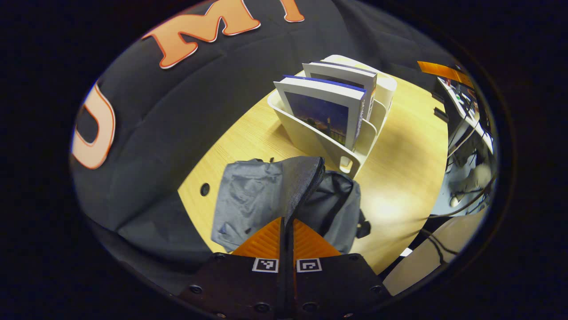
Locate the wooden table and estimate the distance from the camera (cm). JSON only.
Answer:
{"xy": [399, 178], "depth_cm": 29.3}

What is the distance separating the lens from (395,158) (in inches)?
12.53

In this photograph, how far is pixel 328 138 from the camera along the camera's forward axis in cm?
24.9

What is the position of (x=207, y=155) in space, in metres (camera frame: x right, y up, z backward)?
(-0.321, 0.036, -0.543)

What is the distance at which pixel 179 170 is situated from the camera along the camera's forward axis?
0.476 m

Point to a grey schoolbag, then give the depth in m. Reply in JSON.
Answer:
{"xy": [253, 199], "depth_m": 0.361}

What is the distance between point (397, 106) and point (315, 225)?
576 mm

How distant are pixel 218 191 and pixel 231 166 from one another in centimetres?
9.9

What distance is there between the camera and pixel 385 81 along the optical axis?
0.281 metres

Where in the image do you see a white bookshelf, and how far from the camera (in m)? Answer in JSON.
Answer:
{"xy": [319, 142], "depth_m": 0.290}

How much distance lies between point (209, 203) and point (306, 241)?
1.499 feet

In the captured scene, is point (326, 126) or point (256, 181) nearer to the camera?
point (326, 126)

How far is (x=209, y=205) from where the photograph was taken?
437 millimetres

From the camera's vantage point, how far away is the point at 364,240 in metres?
0.261

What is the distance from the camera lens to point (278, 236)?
102 millimetres

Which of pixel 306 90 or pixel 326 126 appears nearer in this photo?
pixel 306 90

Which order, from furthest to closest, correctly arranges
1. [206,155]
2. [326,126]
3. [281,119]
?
[206,155], [281,119], [326,126]

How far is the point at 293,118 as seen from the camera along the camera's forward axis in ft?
0.910

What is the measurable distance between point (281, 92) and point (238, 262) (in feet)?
0.972

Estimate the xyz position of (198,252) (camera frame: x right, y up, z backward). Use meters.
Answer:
(-0.372, -0.441, -0.418)
